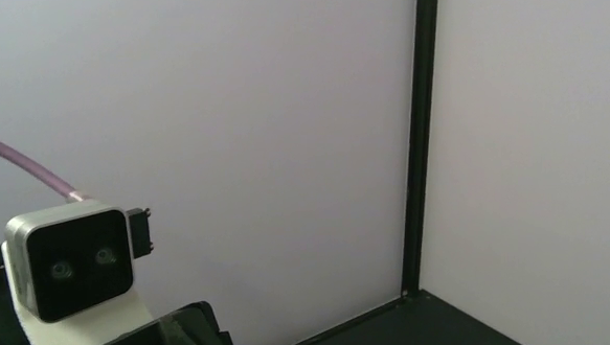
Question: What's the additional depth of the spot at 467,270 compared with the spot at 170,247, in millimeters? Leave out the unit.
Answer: 190

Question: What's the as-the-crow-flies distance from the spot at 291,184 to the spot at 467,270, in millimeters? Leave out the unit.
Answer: 399

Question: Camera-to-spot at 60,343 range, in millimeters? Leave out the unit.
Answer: 184

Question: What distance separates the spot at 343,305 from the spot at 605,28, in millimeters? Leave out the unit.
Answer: 665

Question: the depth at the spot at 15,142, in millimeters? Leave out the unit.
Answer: 559

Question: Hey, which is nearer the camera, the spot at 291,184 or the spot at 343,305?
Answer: spot at 291,184

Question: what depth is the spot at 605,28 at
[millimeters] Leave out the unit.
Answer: 609

